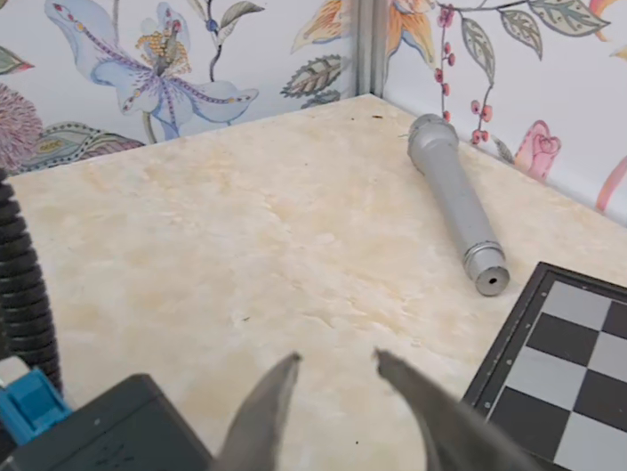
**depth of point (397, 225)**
about 50.5 centimeters

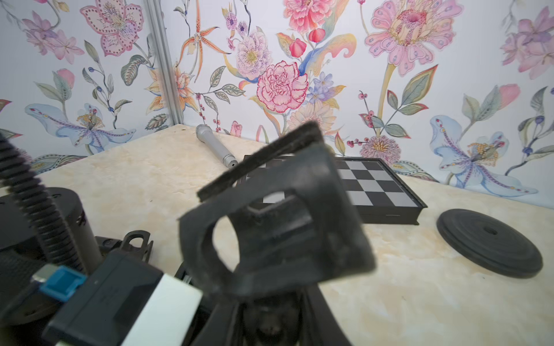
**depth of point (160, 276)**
about 9.1 centimeters

